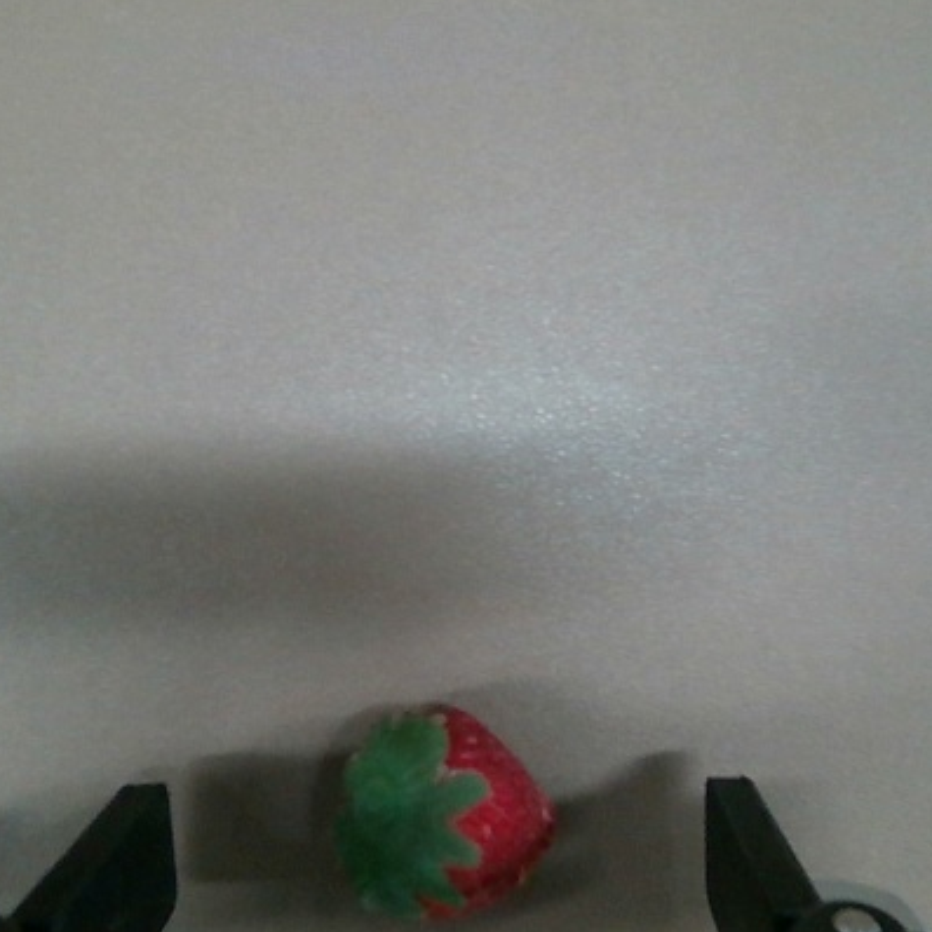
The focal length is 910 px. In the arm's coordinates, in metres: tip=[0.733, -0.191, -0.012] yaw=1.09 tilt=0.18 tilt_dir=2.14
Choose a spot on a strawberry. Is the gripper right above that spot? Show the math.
Strawberry: at (444, 820)
Spot straight below the gripper: (441, 801)
Error right in the picture: about -0.001 m
Error up in the picture: about 0.006 m (measured parallel to the ground, though from here the point appears below the landing spot)
Picture right, in the arm's axes = (cos(yaw), sin(yaw)) = (cos(1.09), sin(1.09)) = (0.462, 0.887)
Picture up, in the arm's axes = (-sin(yaw), cos(yaw)) = (-0.887, 0.462)
Move = error right * picture right + error up * picture up = -0.001 * (0.462, 0.887) + 0.006 * (-0.887, 0.462) = (-0.006, 0.002) m
New position = tip + move = (0.733, -0.191) + (-0.006, 0.002) = (0.727, -0.189) m
Length of the move = sqrt((-0.006)^2 + 0.002^2) = 0.006 m
Lined up (within 0.02 m)? 0.006 < 0.02, so yes
